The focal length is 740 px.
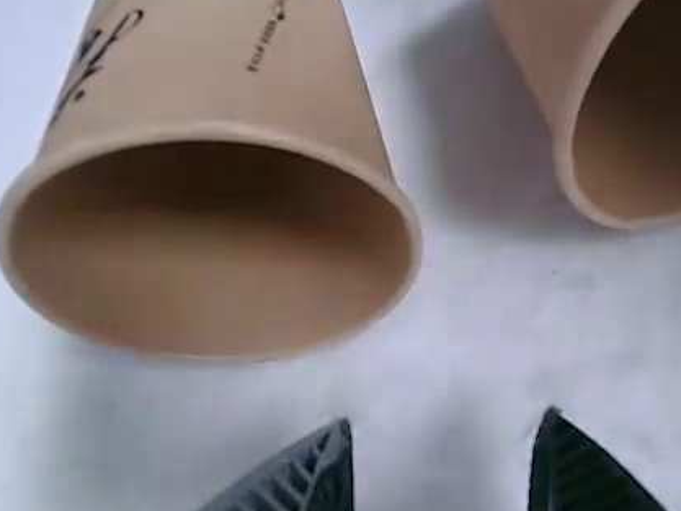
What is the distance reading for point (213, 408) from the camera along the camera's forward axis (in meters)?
0.170

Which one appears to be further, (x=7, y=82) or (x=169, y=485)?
(x=7, y=82)

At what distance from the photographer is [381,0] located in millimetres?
199

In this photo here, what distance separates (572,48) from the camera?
4.20 inches

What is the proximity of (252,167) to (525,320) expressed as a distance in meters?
0.079

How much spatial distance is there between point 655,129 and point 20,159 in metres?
0.176

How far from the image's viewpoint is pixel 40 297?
13.8 cm

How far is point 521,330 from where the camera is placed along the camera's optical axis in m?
0.152

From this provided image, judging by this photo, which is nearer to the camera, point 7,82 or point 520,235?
point 520,235

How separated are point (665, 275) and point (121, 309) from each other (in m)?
0.113

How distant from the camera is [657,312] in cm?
14.3

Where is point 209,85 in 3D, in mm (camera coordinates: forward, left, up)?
(113, 19, 25)

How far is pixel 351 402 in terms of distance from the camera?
6.27 inches

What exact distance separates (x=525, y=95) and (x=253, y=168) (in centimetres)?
6.9

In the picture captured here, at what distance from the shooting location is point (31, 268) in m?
0.136

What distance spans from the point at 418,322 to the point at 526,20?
0.220ft

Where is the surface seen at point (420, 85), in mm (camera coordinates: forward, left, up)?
(184, -20, 42)

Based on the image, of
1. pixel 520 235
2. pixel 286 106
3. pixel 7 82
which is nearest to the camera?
pixel 286 106

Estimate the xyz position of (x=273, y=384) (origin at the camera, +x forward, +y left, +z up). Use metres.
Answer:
(0.167, 0.015, -0.029)

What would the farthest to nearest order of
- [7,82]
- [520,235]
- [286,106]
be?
[7,82] > [520,235] > [286,106]

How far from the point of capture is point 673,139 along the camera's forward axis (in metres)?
0.157

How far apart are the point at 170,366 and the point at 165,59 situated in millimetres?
84
